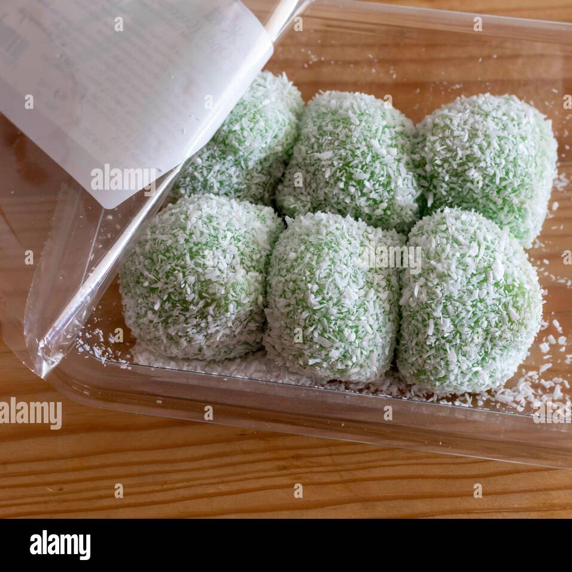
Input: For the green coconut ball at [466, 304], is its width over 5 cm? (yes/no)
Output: No.
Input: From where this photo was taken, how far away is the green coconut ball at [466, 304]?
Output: 0.249 m.
